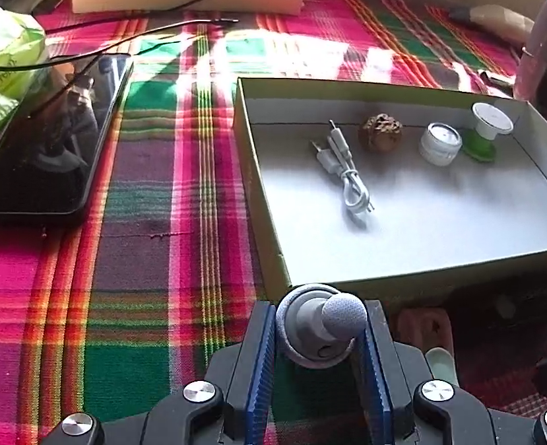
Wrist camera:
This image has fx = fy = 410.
- camera depth of the spot at pixel column 263, row 154: 24 cm
- camera depth of the spot at pixel column 499, row 164: 27 cm
- camera depth of the spot at pixel column 246, row 392: 8 cm
- camera depth of the spot at pixel column 281, row 97: 25 cm
- camera depth of the spot at pixel column 206, row 108: 26 cm
- camera depth of the spot at pixel column 522, row 203: 24 cm
- point-to-point distance the spot at pixel column 263, row 154–the spot at pixel column 522, row 203: 18 cm
- distance from camera to the spot at pixel column 330, row 117: 26 cm
